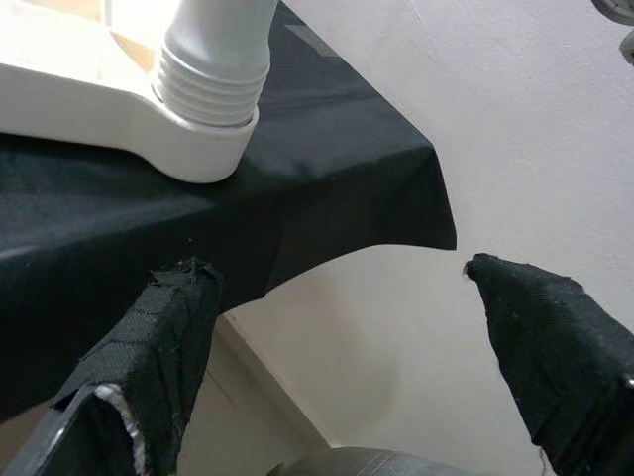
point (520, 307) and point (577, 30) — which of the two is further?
point (577, 30)

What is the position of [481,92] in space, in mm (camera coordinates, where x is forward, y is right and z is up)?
(455, 186, 163)

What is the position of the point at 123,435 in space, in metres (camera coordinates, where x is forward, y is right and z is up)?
(0.061, -0.030, -0.030)

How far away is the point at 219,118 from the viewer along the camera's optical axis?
192mm

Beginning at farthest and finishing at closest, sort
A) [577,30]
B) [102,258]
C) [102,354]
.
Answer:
1. [577,30]
2. [102,258]
3. [102,354]

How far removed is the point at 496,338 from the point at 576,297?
0.072 ft

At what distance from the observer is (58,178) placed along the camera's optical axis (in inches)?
7.21

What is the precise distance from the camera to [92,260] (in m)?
0.174

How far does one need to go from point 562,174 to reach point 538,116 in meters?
0.067

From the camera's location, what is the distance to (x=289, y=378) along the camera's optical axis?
96.3 centimetres

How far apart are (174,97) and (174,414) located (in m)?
0.150

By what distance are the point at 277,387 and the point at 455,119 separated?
72.9 cm

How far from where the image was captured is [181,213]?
0.657ft

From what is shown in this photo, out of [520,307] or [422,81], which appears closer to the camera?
[520,307]

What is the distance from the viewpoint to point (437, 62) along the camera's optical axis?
476 millimetres

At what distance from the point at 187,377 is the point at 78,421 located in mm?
24

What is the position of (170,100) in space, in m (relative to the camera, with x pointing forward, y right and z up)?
(0.184, -0.068, 0.062)

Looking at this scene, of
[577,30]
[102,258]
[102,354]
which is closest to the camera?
[102,354]

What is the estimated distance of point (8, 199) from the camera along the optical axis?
16.6 centimetres

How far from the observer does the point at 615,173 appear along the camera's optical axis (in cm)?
40.1

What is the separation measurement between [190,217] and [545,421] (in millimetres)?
173

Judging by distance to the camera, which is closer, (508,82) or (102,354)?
(102,354)

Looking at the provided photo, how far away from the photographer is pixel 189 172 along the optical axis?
0.688 feet
